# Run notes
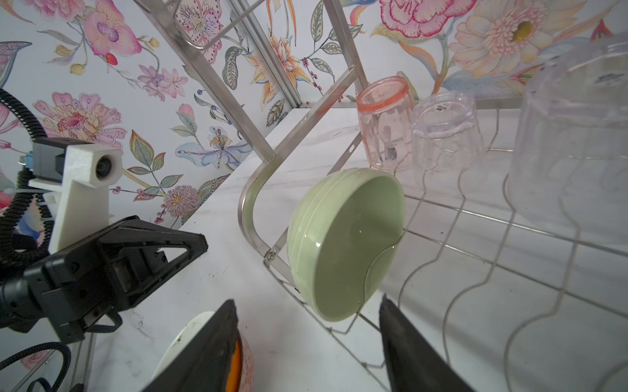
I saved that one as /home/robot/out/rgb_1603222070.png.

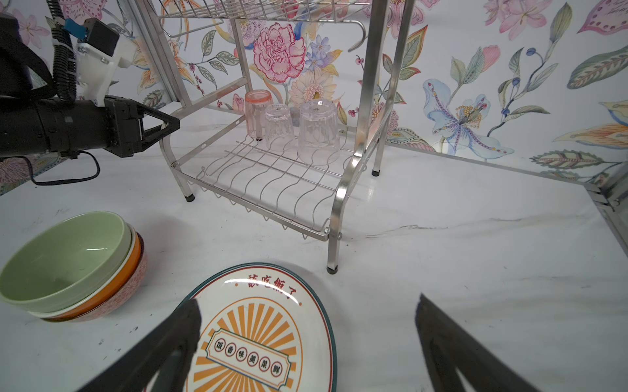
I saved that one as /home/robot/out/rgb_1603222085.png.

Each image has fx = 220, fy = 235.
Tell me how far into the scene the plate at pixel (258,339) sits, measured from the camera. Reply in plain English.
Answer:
I'd estimate 25.7cm.
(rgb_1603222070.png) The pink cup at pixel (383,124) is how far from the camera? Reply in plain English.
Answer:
Depth: 25.3cm.
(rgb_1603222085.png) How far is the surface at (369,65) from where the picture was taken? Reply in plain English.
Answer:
Estimated at 21.2cm.
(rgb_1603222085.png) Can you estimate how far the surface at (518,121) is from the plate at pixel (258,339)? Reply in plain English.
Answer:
Roughly 61.2cm.
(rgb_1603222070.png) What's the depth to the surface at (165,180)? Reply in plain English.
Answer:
Close to 59.1cm.
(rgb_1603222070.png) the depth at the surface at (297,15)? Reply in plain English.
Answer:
Depth: 50.6cm.
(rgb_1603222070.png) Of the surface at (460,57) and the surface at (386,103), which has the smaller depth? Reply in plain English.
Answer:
I'd say the surface at (386,103).
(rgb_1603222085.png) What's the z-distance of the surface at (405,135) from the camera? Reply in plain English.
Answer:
About 56.7cm.
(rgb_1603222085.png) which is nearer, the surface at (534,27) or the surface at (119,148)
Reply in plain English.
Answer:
The closer one is the surface at (119,148).
